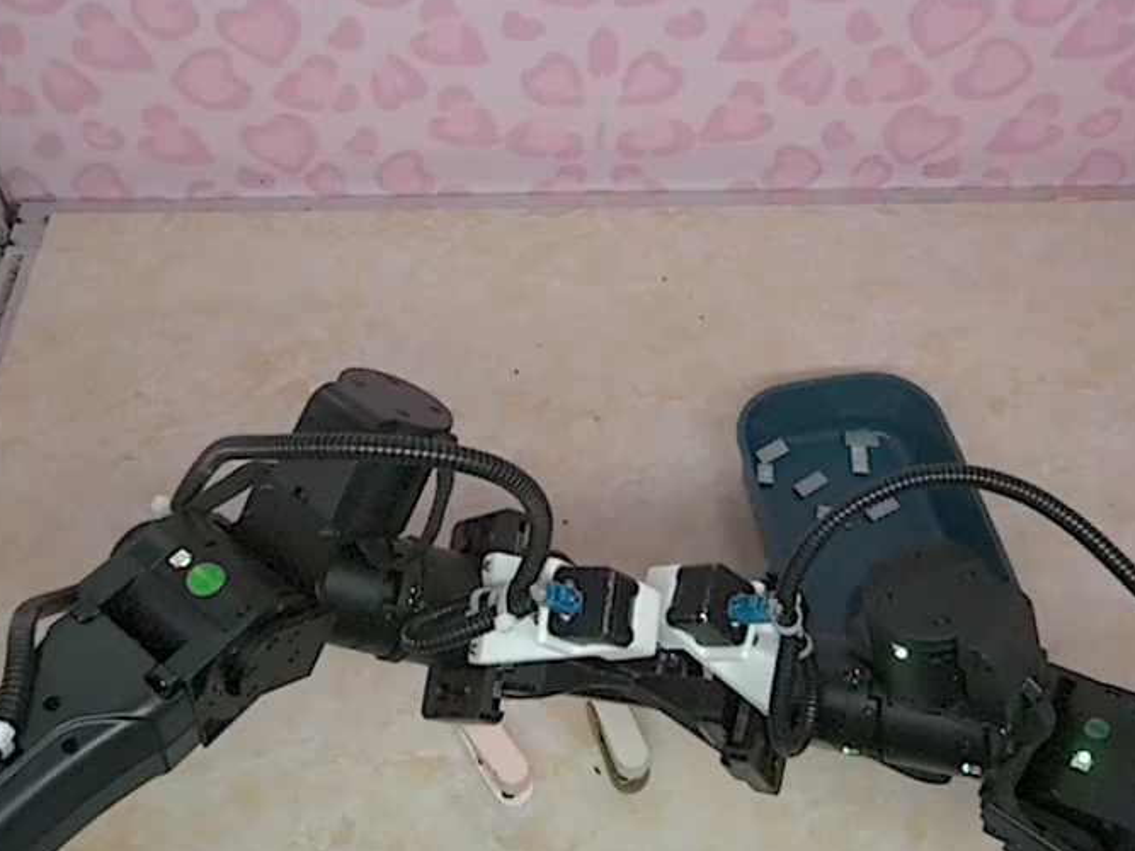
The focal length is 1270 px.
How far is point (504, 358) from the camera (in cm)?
111.3
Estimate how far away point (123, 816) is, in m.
0.87
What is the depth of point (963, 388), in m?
1.10
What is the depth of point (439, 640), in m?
0.60
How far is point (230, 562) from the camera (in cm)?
52.5
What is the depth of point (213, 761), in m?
0.89
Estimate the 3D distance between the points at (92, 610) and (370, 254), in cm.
71.9
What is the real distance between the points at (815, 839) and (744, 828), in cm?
4.8
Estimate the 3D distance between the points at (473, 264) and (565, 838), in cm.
52.6
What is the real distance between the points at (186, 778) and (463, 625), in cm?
39.2
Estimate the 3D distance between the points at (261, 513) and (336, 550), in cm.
4.1
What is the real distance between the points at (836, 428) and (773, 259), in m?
0.19
